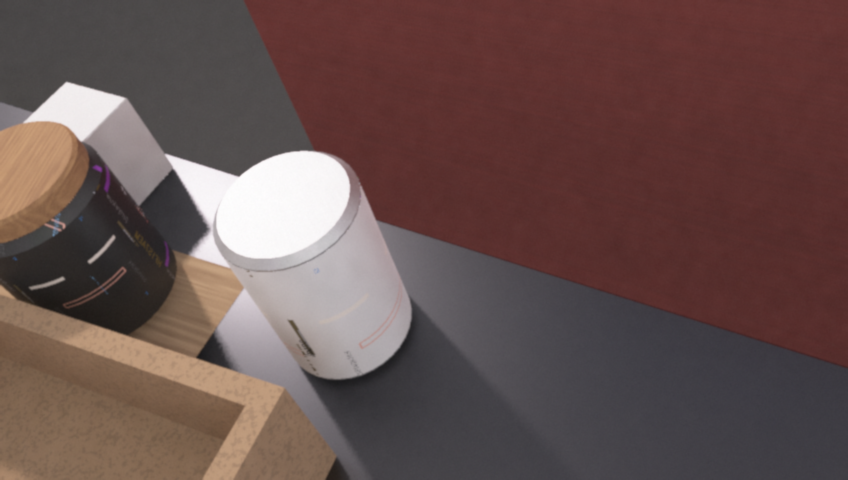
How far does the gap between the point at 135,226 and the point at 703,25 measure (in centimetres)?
47.5

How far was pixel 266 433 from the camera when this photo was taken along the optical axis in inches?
13.50

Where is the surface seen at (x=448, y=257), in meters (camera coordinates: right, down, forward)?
(0.015, 0.010, 0.470)

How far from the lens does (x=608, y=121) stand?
79.5cm

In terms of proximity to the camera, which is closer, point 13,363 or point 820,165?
point 13,363

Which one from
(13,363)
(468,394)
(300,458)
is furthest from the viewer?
(13,363)

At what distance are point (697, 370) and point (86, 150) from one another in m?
0.347

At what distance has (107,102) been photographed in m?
0.528

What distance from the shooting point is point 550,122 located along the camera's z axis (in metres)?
0.841

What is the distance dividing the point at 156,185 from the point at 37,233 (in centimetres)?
16.2

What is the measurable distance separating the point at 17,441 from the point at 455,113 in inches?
23.35

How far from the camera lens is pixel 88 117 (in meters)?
0.523

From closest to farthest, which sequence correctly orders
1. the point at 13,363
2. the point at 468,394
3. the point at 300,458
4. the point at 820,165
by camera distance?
the point at 300,458 < the point at 468,394 < the point at 13,363 < the point at 820,165

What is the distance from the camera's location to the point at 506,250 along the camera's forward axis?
42.95 inches

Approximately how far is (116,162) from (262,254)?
0.234 meters

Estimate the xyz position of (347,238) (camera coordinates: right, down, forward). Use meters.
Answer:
(-0.035, -0.001, 0.360)

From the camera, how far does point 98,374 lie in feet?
1.383

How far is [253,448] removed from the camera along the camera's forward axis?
33.6 centimetres

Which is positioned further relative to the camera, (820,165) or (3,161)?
(820,165)

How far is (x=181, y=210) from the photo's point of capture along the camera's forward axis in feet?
1.801

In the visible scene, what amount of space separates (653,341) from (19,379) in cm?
37.6

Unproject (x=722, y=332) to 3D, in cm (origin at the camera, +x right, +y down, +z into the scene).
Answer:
(15.2, 4.7, 40.0)

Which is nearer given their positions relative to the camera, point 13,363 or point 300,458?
point 300,458
